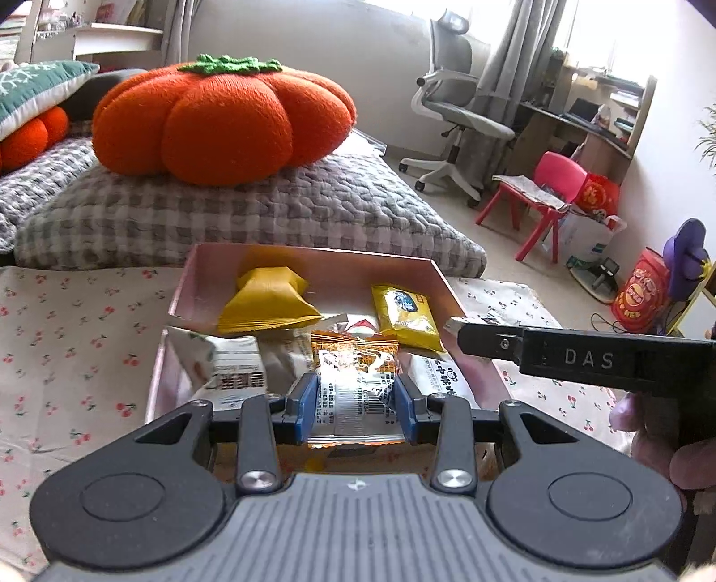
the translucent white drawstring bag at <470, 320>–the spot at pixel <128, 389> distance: Translucent white drawstring bag not visible.
the pumpkin cushion at <224, 121> range from camera: 27 centimeters.
dist the spot at pixel <324, 455> to the spot at pixel <141, 214>: 30 centimeters.
quilted bed in frame: Yes.
office chair pixel: <452, 112>
the spot at pixel <119, 112> camera distance: 25 centimeters.
